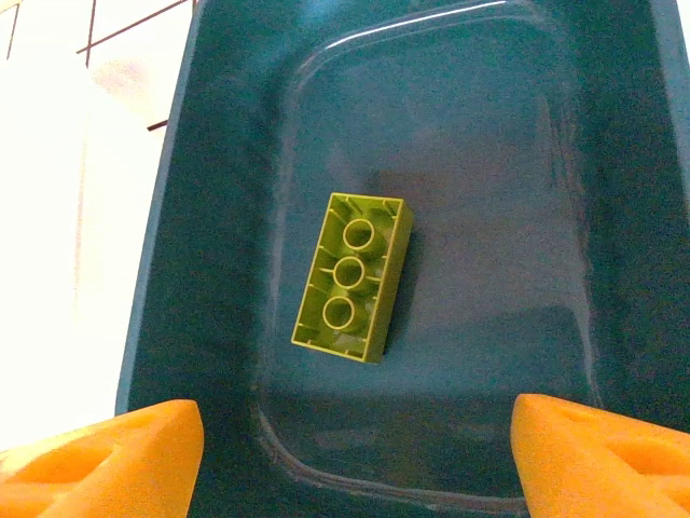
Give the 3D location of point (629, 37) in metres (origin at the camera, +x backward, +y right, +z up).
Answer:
(-0.126, 0.085, 0.068)

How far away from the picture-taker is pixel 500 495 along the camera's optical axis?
143 millimetres

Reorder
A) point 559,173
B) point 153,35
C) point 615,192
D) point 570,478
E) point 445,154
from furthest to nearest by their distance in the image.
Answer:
point 153,35, point 445,154, point 559,173, point 615,192, point 570,478

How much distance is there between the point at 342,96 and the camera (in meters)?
0.216

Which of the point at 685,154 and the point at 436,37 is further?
the point at 436,37

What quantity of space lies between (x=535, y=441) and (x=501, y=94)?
153 mm

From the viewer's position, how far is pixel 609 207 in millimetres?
146

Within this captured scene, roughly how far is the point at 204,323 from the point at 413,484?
9.9 centimetres

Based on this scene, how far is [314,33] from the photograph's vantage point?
0.217m

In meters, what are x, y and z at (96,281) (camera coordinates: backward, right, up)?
(-0.172, -0.101, -0.007)

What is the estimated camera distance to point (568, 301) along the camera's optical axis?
153 millimetres

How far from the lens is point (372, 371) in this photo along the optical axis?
172 millimetres

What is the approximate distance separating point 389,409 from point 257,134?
0.140 m

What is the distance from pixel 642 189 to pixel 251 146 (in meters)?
0.158

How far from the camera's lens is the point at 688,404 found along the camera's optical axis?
0.311ft

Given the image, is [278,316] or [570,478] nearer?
[570,478]

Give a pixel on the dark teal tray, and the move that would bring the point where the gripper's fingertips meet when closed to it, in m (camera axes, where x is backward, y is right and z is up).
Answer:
(206, 162), offset (-0.083, -0.059, 0.076)

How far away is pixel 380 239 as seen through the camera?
17.0 centimetres
